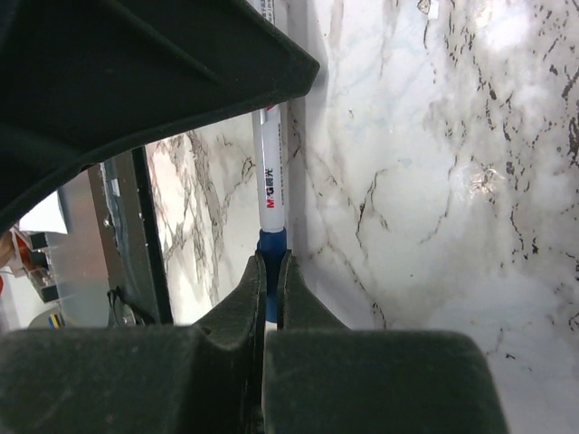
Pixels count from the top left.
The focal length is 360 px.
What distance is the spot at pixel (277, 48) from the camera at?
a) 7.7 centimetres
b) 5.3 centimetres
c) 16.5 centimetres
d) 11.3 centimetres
d) 11.3 centimetres
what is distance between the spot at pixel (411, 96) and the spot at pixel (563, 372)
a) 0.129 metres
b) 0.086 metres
b) 0.086 metres
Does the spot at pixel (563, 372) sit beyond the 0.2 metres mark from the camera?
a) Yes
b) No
b) No
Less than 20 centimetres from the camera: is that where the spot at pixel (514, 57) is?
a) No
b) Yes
b) Yes
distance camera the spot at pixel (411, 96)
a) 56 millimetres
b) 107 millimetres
b) 107 millimetres
